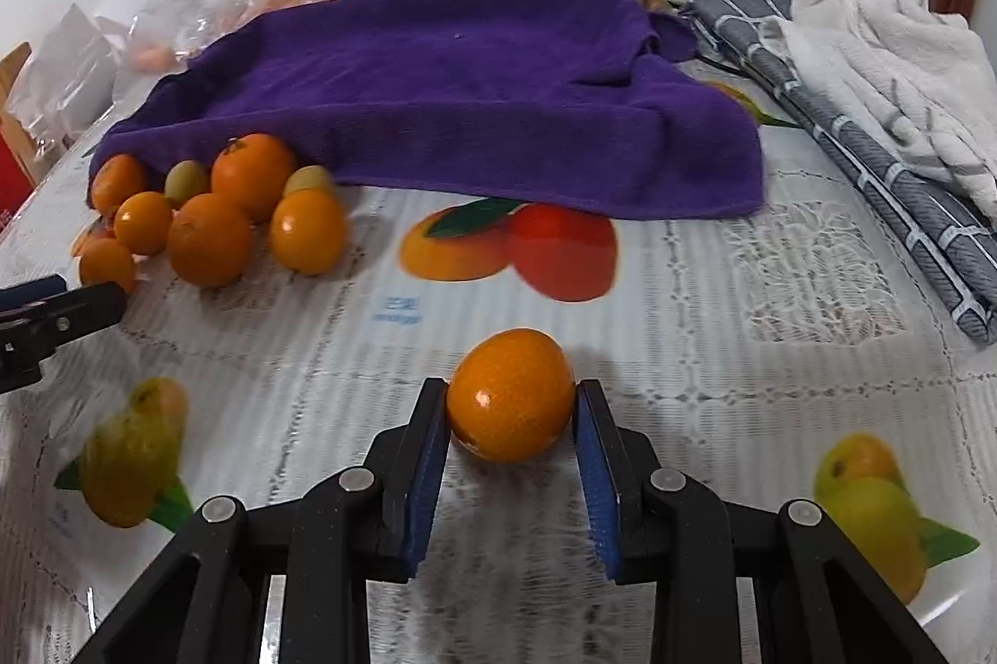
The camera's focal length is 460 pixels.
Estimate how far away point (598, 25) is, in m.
0.293
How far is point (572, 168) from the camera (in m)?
0.178
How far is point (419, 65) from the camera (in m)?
0.278
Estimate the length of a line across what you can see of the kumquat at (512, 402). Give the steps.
Actual size ≈ 3.2 cm
Edges: (496, 334), (526, 462)
Size in pixels = sqrt((526 - 496)^2 + (462 - 334)^2) = 131 px
